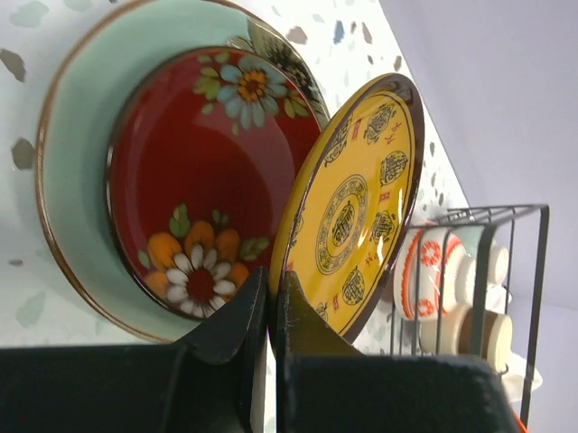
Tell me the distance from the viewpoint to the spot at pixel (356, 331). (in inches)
Around 8.2 in.
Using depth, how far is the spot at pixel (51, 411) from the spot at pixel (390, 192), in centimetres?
Around 20.4 cm.
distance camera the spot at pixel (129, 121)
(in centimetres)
Around 16.0 cm.
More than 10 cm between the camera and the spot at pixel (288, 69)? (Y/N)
Y.
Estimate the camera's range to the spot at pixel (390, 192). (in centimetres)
Around 21.4 cm.
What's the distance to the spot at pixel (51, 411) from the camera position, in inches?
Around 1.2 in.
